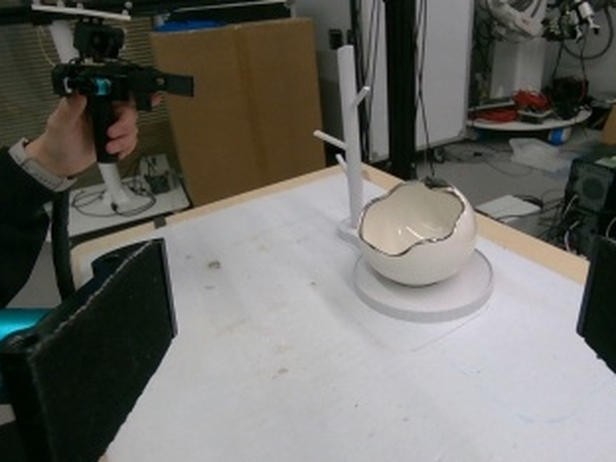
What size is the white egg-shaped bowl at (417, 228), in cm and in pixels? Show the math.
True span ~ 13.0 cm
Edge pixels: (358, 231), (474, 231)
Apparent span = 474 - 358 = 116 px
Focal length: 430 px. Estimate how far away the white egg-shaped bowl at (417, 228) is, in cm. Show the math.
Distance from the camera = focal length * true span / apparent span = 430 * 13.0 / 116 = 48.2 cm
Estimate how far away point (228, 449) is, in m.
0.35
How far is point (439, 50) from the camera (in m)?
2.34
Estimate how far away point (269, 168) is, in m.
2.23
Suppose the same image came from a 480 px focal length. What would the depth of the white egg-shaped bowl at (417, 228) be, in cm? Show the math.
Distance from the camera = focal length * true span / apparent span = 480 * 13.0 / 116 = 53.8 cm
